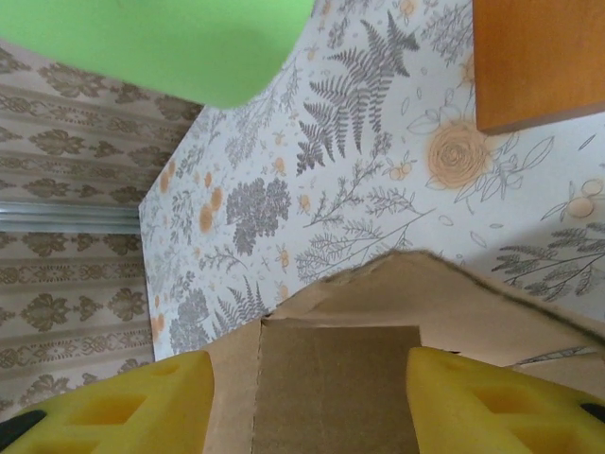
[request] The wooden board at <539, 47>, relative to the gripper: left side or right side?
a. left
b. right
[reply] b
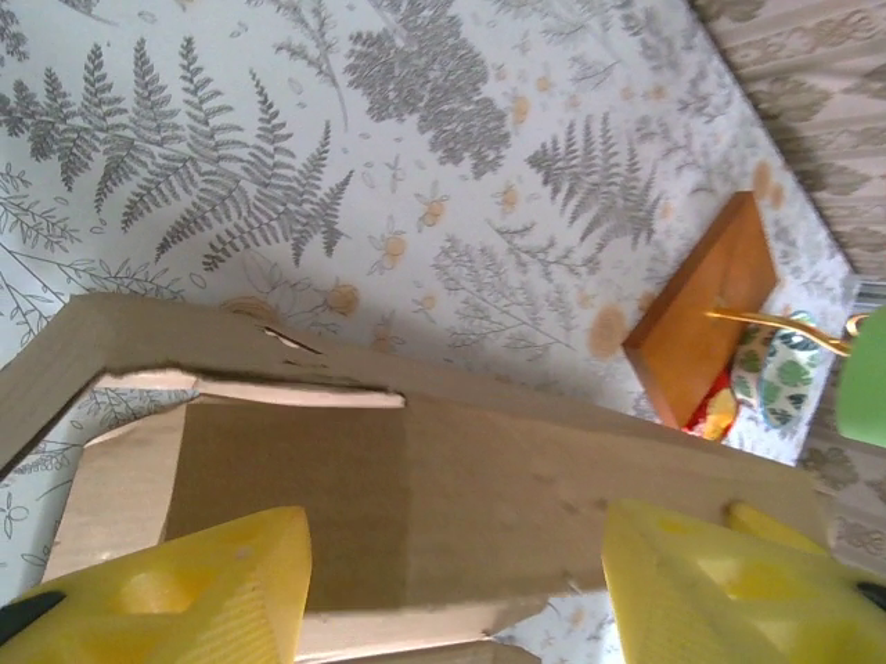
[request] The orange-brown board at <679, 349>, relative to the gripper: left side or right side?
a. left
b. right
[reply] b
